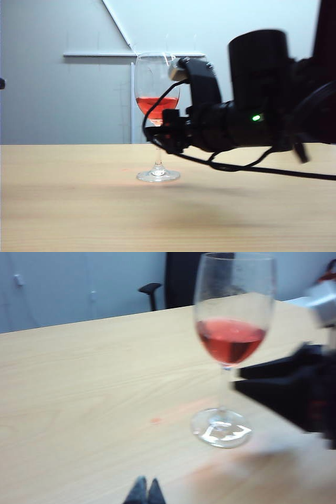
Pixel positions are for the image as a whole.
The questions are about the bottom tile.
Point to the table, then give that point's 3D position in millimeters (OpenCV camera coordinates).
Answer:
(69,386), at (-155, 14, 429)

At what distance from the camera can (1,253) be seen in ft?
4.71

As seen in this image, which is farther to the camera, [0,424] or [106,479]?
[0,424]

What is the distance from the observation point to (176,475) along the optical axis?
27.8cm

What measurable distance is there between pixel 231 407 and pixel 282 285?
2361 mm

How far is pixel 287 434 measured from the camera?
1.088 feet

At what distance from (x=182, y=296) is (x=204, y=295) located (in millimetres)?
1578

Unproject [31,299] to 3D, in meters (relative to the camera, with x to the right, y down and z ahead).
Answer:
(-0.786, -0.456, 1.593)

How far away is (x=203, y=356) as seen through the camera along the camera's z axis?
525 millimetres

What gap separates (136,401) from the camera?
0.39m

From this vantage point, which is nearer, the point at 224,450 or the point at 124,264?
the point at 224,450

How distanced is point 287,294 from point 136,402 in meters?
2.48

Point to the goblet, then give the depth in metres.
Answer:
(234, 338), 0.251 metres

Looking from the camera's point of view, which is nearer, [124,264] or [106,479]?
[106,479]

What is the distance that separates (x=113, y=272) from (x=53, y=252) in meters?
0.36

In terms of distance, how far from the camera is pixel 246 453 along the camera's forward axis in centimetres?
30.5

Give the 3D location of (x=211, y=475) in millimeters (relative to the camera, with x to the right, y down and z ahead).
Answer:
(44, 101, 278)

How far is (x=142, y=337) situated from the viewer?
23.90 inches

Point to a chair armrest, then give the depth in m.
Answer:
(152,287), 1.672 m

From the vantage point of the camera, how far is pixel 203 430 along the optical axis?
13.27 inches
